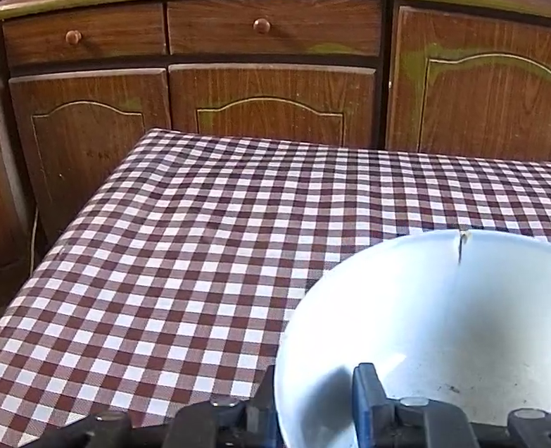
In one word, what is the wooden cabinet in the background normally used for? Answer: Storage
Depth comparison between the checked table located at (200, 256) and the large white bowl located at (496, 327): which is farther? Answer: The checked table
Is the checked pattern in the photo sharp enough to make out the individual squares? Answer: Yes, the individual squares are clear enough to make out.
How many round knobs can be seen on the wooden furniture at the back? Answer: Two knobs
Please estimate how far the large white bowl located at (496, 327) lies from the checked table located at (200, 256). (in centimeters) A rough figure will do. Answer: 41 centimetres
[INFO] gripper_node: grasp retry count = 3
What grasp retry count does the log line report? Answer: 3 retries
